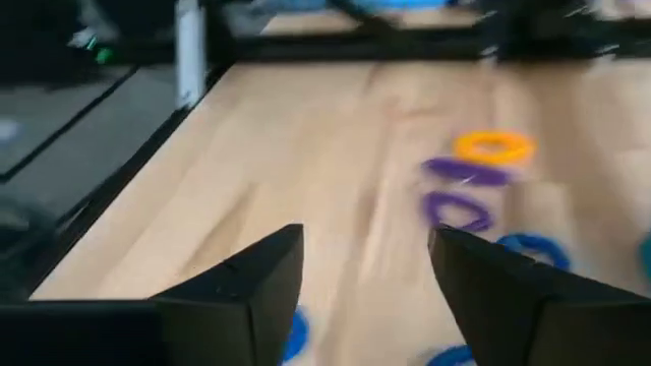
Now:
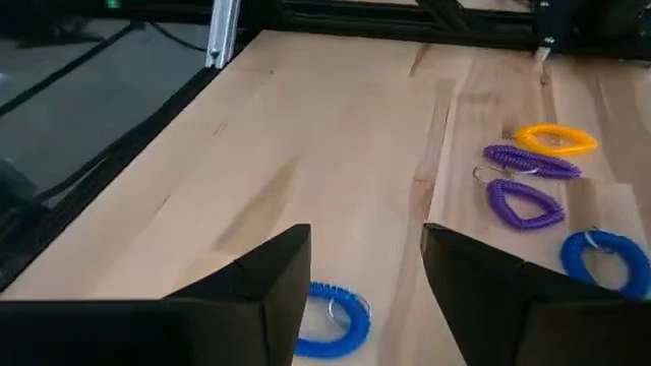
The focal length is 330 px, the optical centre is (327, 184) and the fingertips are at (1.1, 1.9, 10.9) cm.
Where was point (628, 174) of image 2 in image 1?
[562, 175]
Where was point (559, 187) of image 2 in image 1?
[495, 193]
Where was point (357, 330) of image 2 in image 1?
[297, 334]
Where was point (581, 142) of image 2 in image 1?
[519, 147]
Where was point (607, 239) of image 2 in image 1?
[535, 240]
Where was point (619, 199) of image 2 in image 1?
[552, 201]
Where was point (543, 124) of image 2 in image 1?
[482, 133]
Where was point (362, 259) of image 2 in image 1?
[310, 271]
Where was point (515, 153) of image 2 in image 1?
[454, 163]
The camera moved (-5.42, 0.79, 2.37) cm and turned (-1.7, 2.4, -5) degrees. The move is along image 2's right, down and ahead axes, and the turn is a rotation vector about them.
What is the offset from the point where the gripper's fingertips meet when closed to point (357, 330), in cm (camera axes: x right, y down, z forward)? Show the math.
Match in image 1: (297, 334)
Lens distortion: small
With the camera's turn undone = (297, 334) rotated by (1.7, -2.4, 5) degrees = (271, 319)
Shift in x = 271 − 357 = -86 px
Pixels from centre = 271 − 327 = -56 px
Depth = (focal length × move right − pixels from centre × move ahead) ÷ shift = (330 × (-5.42) − (-56) × 2.37) ÷ (-86) = (-1788.6 − (-132.72)) ÷ (-86) = -1655.88 ÷ (-86) = 19.3 cm
Right of the camera = (x − centre x) × depth ÷ focal length = (357 − 327) × 19.3 ÷ 330 = 1.8 cm
Down from the camera = (y − centre y) × depth ÷ focal length = (330 − 184) × 19.3 ÷ 330 = 8.5 cm
Offset = (right, down, depth) − fingertips = (1.8, 8.5, 19.3) − (1.1, 1.9, 10.9) = (0.7, 6.6, 8.4) cm
Would the fingertips close on that exact spot? no
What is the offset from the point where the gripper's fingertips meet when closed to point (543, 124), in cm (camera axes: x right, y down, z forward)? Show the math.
Match in image 1: (482, 133)
Lens distortion: small
With the camera's turn undone = (482, 133) rotated by (1.7, -2.4, 5) degrees = (470, 137)
Shift in x = 470 − 543 = -73 px
Pixels from centre = 470 − 327 = 143 px
Depth = (focal length × move right − pixels from centre × move ahead) ÷ shift = (330 × (-5.42) − 143 × 2.37) ÷ (-73) = (-1788.6 − 338.91) ÷ (-73) = -2127.51 ÷ (-73) = 29.1 cm
Right of the camera ≈ 19.3 cm
Down from the camera ≈ -5.4 cm
Offset = (right, down, depth) − fingertips = (19.3, -5.4, 29.1) − (1.1, 1.9, 10.9) = (18.2, -7.3, 18.2) cm
Would the fingertips close on that exact spot? no
